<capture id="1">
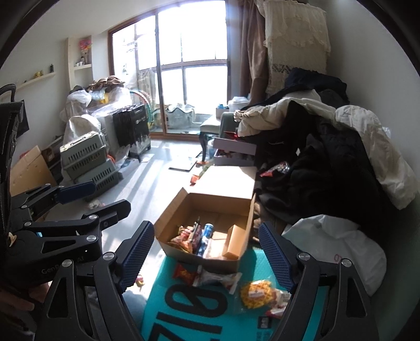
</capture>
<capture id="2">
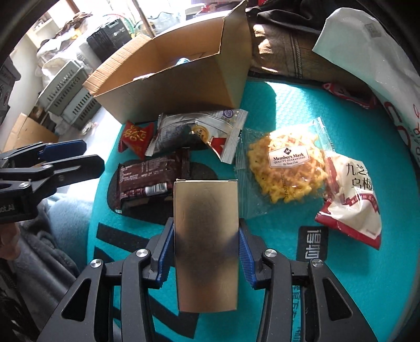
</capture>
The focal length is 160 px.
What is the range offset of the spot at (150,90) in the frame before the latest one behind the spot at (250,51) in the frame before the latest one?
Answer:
Around 1616 mm deeper.
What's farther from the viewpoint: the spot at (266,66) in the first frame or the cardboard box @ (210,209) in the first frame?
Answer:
My answer is the spot at (266,66) in the first frame.
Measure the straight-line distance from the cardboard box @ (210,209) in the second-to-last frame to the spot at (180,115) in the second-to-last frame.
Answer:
Looks like 2369 mm.
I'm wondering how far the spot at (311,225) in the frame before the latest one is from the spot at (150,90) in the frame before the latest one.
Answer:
Around 3353 mm.
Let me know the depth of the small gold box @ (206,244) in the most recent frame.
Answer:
Its depth is about 99 mm.
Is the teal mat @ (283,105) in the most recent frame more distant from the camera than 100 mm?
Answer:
yes
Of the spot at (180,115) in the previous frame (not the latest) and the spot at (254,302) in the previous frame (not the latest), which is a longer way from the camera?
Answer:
The spot at (180,115) in the previous frame (not the latest), it's more distant.
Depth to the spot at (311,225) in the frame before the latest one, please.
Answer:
Estimated at 342 mm.
